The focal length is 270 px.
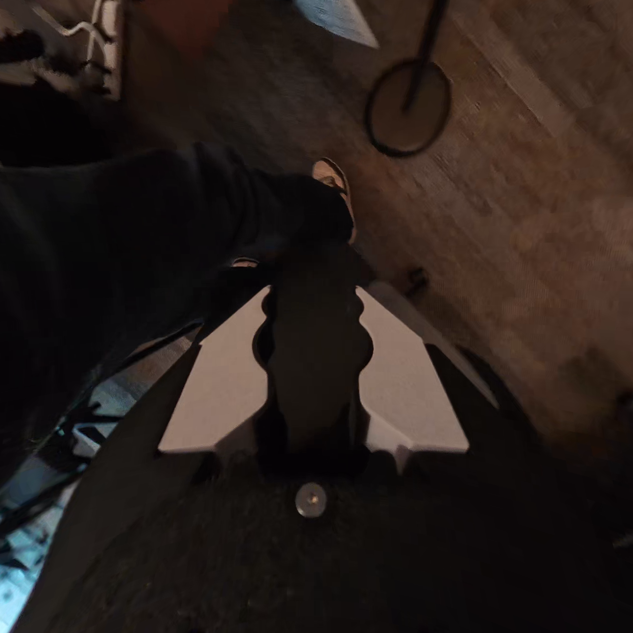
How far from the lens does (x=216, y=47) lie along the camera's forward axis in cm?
86.3

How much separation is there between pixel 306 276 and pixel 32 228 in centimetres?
25.5

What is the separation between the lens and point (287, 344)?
9.53 inches

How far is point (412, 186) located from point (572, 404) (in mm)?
977

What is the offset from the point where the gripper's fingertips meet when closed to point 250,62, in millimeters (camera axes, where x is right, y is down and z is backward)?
(-212, -804, -704)

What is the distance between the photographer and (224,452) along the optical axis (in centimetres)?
6.3

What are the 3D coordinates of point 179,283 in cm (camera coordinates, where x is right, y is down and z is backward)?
(-19.0, -4.6, -36.9)

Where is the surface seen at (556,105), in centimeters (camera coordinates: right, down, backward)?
(66.4, -58.3, -73.4)

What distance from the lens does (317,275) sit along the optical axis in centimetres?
34.5

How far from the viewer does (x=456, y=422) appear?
68 millimetres

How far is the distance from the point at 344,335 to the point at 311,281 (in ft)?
0.380

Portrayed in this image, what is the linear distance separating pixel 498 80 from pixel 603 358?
37.04 inches

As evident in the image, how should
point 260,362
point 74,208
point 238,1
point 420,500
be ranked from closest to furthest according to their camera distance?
point 420,500
point 260,362
point 74,208
point 238,1

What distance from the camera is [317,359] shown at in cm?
22.4

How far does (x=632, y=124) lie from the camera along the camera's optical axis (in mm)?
714

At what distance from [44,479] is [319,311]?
1439mm

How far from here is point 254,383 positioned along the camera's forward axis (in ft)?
0.257

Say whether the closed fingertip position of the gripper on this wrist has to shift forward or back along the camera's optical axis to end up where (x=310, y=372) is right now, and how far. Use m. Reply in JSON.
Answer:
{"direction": "forward", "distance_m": 0.062}

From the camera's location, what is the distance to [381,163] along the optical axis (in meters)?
0.866

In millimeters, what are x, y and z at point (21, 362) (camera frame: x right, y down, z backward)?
(-231, 36, -208)

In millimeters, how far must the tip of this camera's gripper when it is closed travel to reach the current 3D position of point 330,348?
91

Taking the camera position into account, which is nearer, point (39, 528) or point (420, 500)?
point (420, 500)

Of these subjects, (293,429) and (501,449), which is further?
(293,429)

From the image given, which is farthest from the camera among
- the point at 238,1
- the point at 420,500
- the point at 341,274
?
the point at 238,1

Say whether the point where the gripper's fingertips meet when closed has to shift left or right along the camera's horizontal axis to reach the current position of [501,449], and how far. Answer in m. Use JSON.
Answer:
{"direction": "right", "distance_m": 0.044}

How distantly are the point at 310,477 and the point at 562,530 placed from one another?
130 millimetres

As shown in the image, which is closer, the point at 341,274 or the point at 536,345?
the point at 341,274
